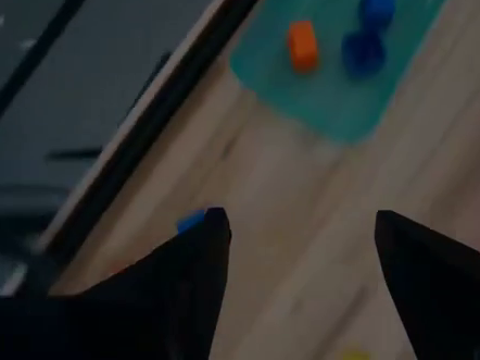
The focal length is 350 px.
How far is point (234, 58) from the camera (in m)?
0.35
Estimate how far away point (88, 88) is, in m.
1.25
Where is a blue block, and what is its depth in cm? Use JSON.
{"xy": [376, 7], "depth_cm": 30.6}
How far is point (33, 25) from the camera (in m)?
1.30
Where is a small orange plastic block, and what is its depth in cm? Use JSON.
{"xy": [301, 33], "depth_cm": 31.0}
